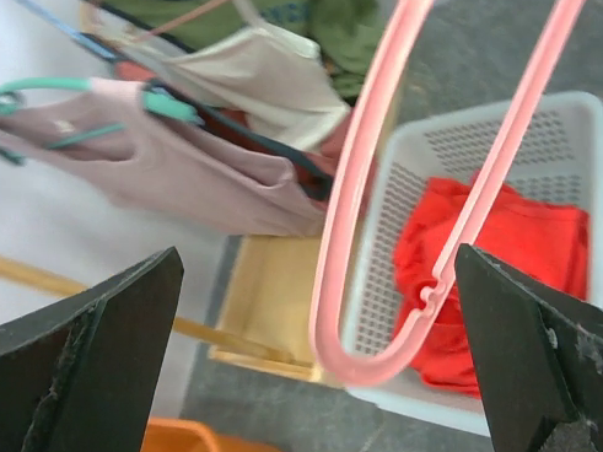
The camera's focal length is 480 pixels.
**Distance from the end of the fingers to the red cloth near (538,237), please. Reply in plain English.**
Measured from the fingertips, the red cloth near (538,237) is 393 mm away.

